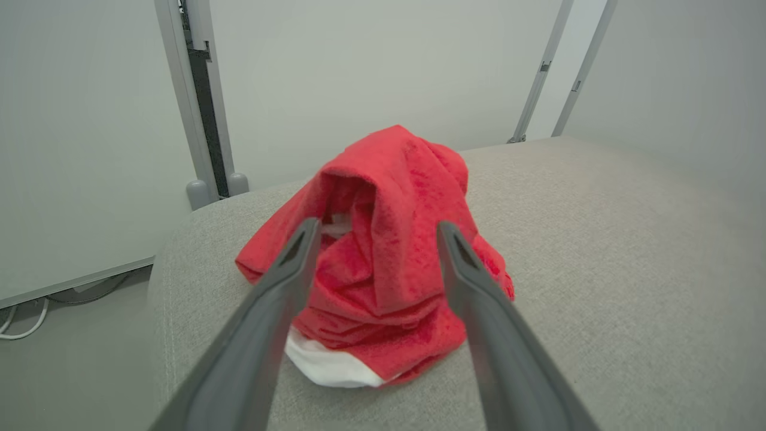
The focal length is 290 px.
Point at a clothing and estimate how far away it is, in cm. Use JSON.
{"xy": [389, 269], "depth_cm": 14.3}
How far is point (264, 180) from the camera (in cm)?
69.3
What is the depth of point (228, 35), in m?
0.501
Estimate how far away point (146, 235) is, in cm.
60.5
